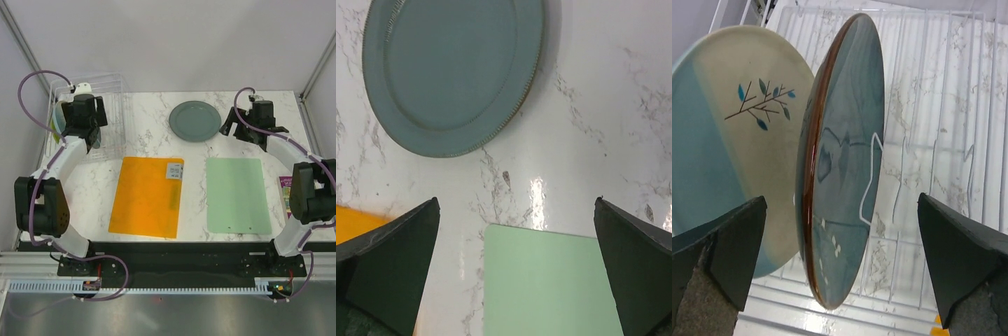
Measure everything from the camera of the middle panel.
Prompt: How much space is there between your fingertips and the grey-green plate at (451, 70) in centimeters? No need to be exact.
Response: 19

